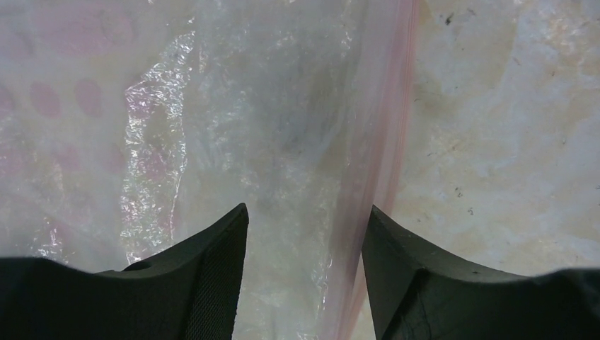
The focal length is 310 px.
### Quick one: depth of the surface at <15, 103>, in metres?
Approx. 0.217 metres

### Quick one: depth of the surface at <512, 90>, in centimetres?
Approx. 13.5 centimetres

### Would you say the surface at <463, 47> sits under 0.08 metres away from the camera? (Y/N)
N

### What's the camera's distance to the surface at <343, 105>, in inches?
Approx. 6.2 inches

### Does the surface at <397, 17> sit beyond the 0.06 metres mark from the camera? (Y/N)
Y

